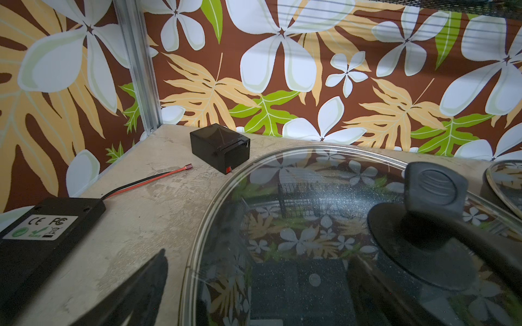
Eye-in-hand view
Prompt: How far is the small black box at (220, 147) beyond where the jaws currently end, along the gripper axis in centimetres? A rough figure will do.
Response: 24 cm

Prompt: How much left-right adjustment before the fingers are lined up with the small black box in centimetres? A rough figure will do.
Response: left 7 cm

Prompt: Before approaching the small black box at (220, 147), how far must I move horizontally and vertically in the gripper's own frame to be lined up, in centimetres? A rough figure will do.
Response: left 7 cm and down 4 cm

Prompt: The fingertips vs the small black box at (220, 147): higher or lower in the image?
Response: lower

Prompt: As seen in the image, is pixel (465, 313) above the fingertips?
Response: no

